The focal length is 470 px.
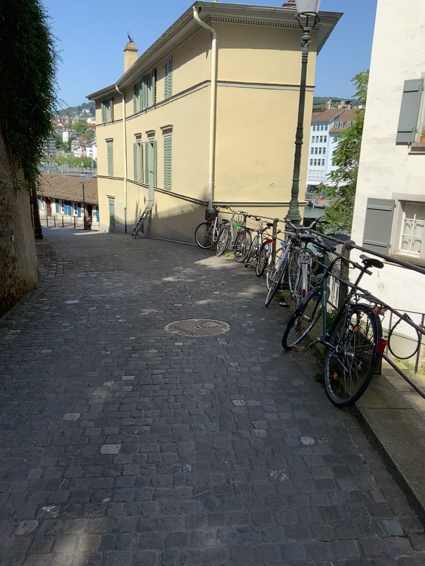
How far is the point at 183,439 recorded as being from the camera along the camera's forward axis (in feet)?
8.99

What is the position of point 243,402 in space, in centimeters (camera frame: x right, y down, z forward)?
(21, 83, 322)

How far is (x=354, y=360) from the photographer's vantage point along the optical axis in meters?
3.11

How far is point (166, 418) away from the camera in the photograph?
301 cm

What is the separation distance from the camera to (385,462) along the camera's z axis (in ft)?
8.13

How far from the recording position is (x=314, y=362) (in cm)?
397

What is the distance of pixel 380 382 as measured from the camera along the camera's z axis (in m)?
3.38

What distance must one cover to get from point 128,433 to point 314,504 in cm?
117

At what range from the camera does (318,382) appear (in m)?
3.54

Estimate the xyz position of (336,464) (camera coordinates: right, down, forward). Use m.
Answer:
(0.64, 0.96, 2.47)

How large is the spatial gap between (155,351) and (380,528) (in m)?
2.60

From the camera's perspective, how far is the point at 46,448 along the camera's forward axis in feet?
8.71

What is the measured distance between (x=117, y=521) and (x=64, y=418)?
1.10 meters

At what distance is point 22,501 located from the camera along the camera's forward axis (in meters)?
2.21

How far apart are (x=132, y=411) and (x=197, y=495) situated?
3.21 feet

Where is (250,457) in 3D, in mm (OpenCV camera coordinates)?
(198, 953, 2551)

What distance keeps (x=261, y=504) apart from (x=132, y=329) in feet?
9.85
